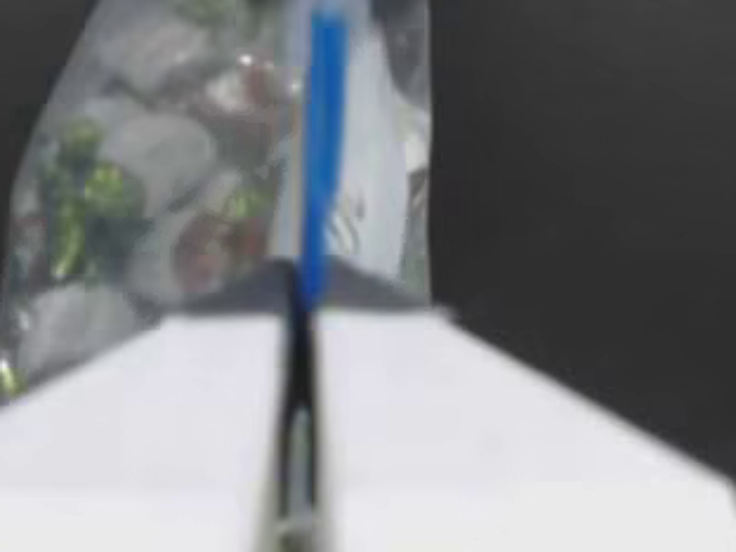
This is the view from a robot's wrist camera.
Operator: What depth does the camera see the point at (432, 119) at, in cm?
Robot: 33.9 centimeters.
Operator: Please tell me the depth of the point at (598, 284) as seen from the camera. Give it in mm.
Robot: 320 millimeters.
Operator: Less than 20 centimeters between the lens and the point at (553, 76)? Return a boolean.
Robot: False
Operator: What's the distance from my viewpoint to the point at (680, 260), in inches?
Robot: 12.9 inches.
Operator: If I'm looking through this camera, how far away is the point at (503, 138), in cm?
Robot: 33.9 centimeters.
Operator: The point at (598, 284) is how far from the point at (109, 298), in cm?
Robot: 10.9 centimeters.
